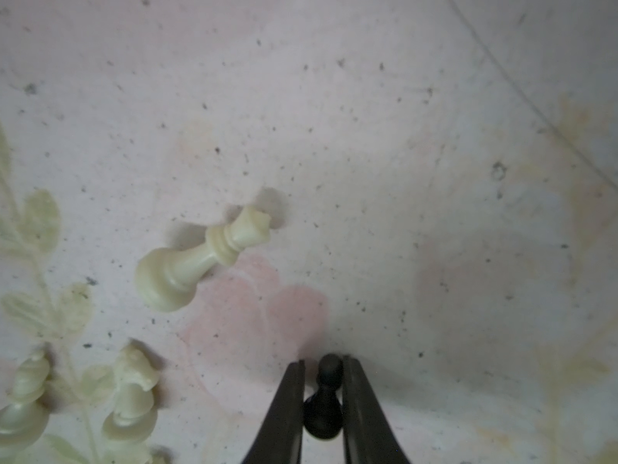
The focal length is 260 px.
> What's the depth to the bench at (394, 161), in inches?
2.9in.
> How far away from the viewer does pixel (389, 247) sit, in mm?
82mm.
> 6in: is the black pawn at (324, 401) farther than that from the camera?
No.
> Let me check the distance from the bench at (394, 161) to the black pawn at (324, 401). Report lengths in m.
0.077m.
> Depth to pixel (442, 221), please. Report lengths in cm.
7.8cm.
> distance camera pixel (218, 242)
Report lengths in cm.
7.7cm.
